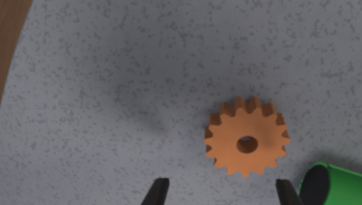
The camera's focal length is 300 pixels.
Query: i need the depth for the battery at x=349, y=197
Result: 13.5 cm.
Query: Give me the depth of the gear at x=243, y=124.
Result: 14.1 cm.
Query: Depth difference? the point at x=268, y=202 vs. the point at x=300, y=124.
Result: 3.0 cm.
Query: Which one is deeper in the image, the point at x=161, y=155 or the point at x=283, y=53?
Result: The point at x=161, y=155.
Query: Guess how far the point at x=169, y=53 is from the lens.
Result: 14.1 cm.
Query: is the point at x=266, y=69 closer than 7.1 cm to the camera
Result: Nope.
Query: What distance is the point at x=323, y=200 from the camera at?
Result: 13.7 cm.
